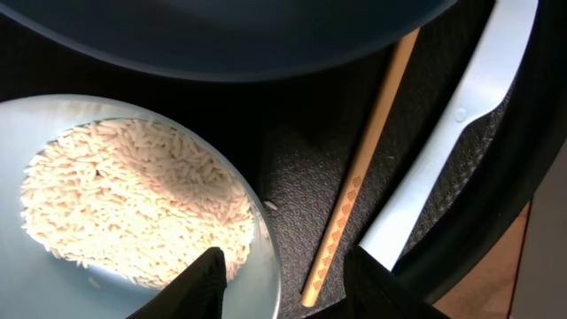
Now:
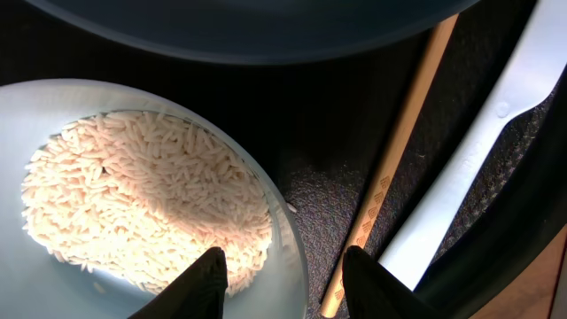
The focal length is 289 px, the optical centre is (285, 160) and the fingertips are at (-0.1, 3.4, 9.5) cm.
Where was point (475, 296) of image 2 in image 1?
[441, 284]
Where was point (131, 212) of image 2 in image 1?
[123, 211]
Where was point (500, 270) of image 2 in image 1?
[462, 260]
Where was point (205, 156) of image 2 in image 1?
[191, 159]
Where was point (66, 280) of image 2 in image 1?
[62, 276]
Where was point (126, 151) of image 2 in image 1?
[118, 156]
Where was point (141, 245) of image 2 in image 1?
[133, 241]
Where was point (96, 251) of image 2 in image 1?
[90, 247]
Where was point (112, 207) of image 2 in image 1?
[106, 207]
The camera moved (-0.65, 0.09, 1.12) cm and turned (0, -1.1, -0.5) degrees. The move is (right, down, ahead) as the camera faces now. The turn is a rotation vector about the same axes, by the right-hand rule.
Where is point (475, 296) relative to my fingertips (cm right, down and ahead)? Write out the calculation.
Match in image 1: (441, 284)
Lens distortion: small
With the camera's turn undone = (441, 284) rotated by (0, 1.1, 0.5) degrees = (447, 287)
Shift in x = 447 - 475 = -28 px
Pixels from centre = 447 - 285 = 162 px
Depth = (focal length · move right - pixels from centre · move ahead) / shift = (289 · (-0.65) - 162 · 1.12) / (-28) = (-187.85 - 181.44) / (-28) = -369.29 / (-28) = 13.2 cm
Right of the camera ≈ 8.8 cm
Down from the camera ≈ 6.3 cm
From the fingertips = (right, down, depth) - fingertips = (8.8, 6.3, 13.2) - (-0.1, 3.4, 9.5) = (8.9, 2.9, 3.7) cm
Would closing now pinch that exact spot? no
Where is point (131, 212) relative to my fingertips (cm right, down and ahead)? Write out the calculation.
Match in image 1: (123, 211)
Lens distortion: small
With the camera's turn undone = (123, 211) rotated by (0, 1.1, 0.5) degrees = (130, 209)
Shift in y = 209 - 212 = -3 px, too small to triangulate
Depth by eye ≈ 11.3 cm
Right of the camera = (x - centre x) · depth / focal length = (131 - 285) · 11.3 / 289 = -6.0 cm
Down from the camera = (y - centre y) · depth / focal length = (212 - 160) · 11.3 / 289 = 2.0 cm
From the fingertips = (right, down, depth) - fingertips = (-6.0, 2.0, 11.3) - (-0.1, 3.4, 9.5) = (-5.9, -1.4, 1.8) cm
Would closing now pinch that exact spot? no
